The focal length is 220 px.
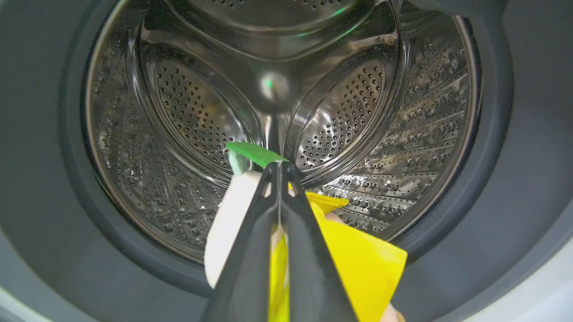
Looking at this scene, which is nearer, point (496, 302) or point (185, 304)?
point (496, 302)

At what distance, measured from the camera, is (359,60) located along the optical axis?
16.82 inches

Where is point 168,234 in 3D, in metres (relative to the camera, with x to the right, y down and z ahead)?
(-0.126, 0.085, 0.238)

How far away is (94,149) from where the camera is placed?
0.163 meters

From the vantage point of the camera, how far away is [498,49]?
0.407ft

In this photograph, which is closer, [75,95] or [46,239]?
[46,239]

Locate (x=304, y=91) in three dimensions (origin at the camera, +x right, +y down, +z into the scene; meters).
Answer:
(0.044, -0.135, 0.455)

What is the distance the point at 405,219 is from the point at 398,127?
10.15 inches

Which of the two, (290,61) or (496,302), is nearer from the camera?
(496,302)

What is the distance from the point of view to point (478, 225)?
16.0cm

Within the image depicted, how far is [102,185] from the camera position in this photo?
0.175 metres

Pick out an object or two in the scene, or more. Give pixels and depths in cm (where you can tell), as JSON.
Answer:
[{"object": "plush toy", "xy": [358, 259]}, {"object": "shiny steel drum", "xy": [287, 112], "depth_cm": 47.2}]

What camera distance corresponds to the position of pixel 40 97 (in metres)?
0.112

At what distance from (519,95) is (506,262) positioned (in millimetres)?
109

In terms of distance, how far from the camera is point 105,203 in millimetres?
176

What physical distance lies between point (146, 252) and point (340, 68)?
42.9 centimetres

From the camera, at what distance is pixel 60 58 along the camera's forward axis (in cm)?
11.3

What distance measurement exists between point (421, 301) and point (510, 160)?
13.0 cm
